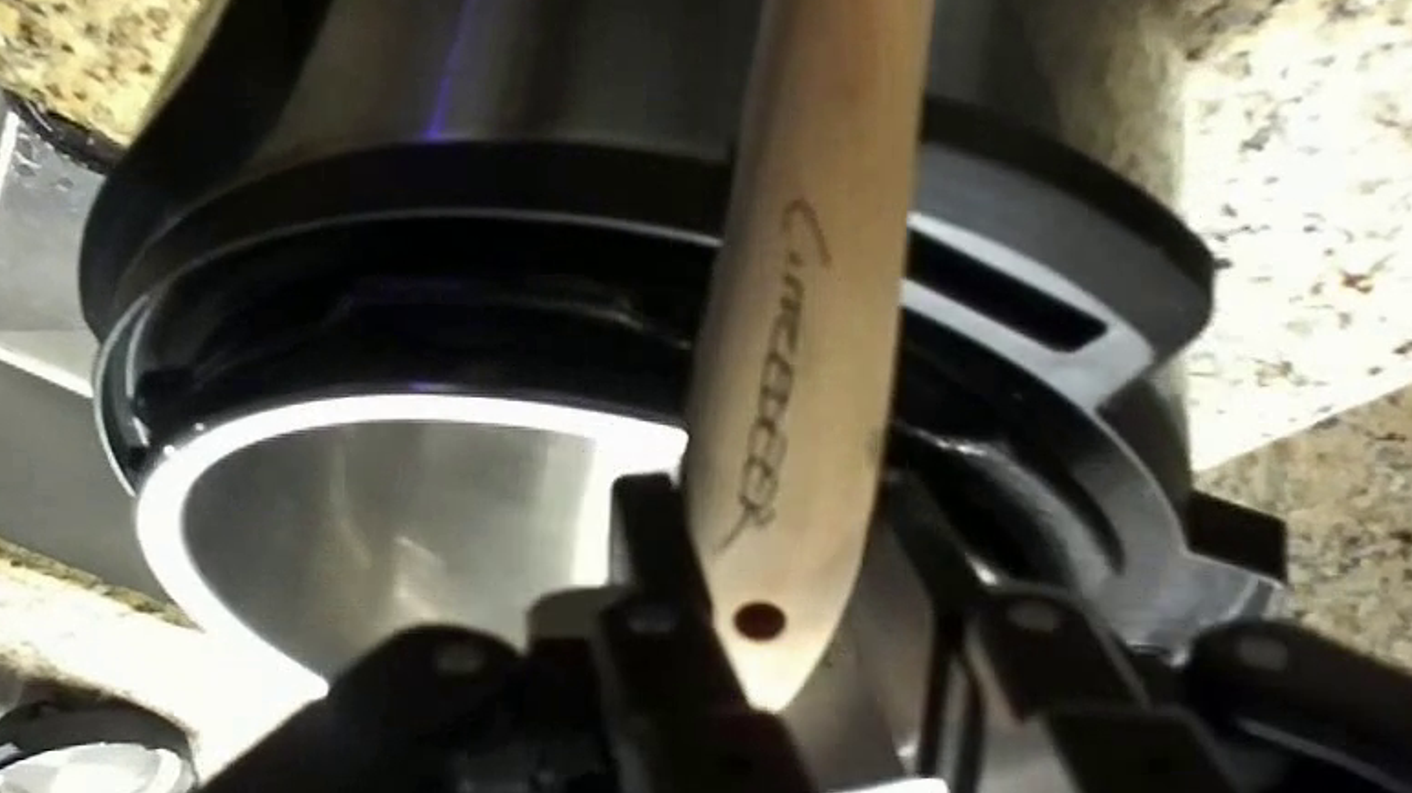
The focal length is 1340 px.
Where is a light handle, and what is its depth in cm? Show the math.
Position in the image: (819, 238)
Edges: (726, 227), (905, 248)
Size in pixels = √((905 − 726)² + (248 − 227)²) = 180 px
True size ≈ 2.0 cm
Distance = focal length × true size ÷ size in pixels = 1340 × 2.0 ÷ 180 = 14.9 cm
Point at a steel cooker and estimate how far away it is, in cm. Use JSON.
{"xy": [599, 37], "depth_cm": 23.1}
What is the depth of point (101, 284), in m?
0.28
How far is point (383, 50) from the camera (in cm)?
24.5
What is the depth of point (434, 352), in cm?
21.9
